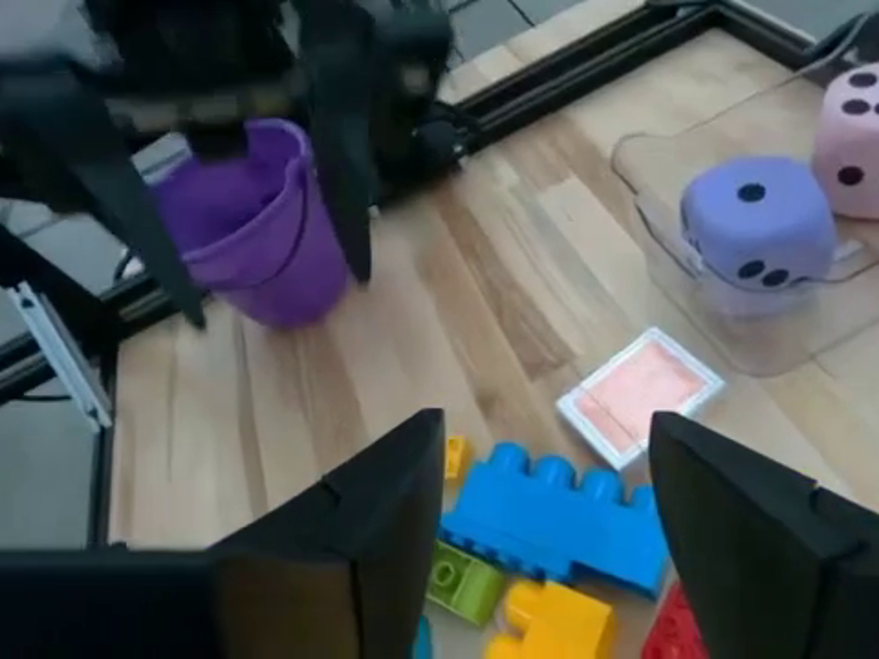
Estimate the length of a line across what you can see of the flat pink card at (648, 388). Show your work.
Real size: about 9.1 cm
Edges: (584, 439), (691, 355)
Size in pixels = sqrt((691 - 584)^2 + (439 - 355)^2) = 136 px
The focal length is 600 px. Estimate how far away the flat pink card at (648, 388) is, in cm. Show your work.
Depth = focal length * real size / size in pixels = 600 * 9.1 / 136 = 40.1 cm
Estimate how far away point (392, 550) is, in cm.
7.2
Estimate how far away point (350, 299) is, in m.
0.56
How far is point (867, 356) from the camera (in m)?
0.38
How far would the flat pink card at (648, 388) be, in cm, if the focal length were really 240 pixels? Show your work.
Depth = focal length * real size / size in pixels = 240 * 9.1 / 136 = 16.1 cm
